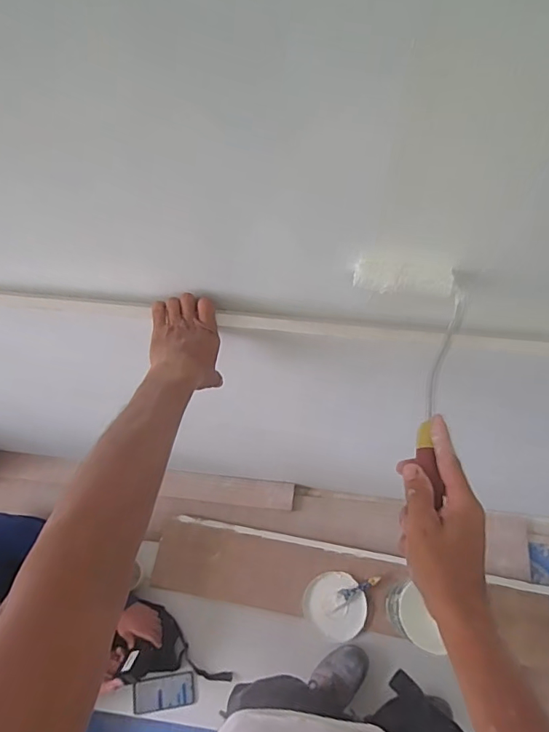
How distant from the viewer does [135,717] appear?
1181 millimetres

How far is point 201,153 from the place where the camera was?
0.615 meters

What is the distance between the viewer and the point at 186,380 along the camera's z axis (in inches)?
19.25

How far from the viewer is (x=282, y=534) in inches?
55.57

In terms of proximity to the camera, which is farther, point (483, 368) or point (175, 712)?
point (483, 368)

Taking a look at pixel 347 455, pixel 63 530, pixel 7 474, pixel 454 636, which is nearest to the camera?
pixel 63 530

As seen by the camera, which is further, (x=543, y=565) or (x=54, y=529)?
(x=543, y=565)

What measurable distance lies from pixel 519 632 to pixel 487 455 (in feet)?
1.945

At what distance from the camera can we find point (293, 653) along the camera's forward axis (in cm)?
124.1

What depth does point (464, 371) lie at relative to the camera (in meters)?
1.600

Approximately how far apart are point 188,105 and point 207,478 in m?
1.056

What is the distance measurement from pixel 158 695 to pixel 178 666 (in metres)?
0.076

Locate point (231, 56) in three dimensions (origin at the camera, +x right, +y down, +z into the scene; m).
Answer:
(-0.054, -0.395, 0.606)

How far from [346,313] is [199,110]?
321 millimetres

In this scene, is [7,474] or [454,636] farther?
[7,474]

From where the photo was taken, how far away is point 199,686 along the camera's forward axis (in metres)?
1.226

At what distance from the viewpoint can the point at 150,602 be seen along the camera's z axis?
1.280 m

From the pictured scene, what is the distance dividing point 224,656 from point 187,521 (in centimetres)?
35.9

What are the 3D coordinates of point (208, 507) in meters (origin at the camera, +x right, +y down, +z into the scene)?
(-0.192, 0.414, 1.388)

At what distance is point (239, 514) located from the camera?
1410 mm

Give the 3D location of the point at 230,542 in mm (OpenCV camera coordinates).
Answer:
(-124, 499, 1342)

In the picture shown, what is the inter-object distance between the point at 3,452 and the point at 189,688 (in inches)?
36.44

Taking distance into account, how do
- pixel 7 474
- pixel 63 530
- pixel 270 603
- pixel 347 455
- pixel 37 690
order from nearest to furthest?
pixel 37 690 < pixel 63 530 < pixel 347 455 < pixel 270 603 < pixel 7 474
